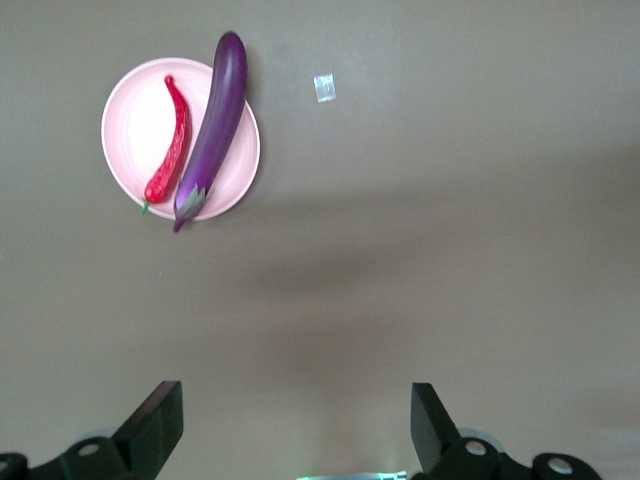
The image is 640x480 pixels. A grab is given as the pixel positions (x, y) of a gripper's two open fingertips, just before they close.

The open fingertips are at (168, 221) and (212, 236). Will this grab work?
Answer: No

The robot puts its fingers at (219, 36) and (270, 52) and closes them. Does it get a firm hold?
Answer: No

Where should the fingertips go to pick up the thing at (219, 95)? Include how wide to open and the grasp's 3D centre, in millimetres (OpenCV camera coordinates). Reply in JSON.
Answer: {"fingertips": [[192, 136], [238, 154]], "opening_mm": 60, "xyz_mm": [-135, -124, 484]}

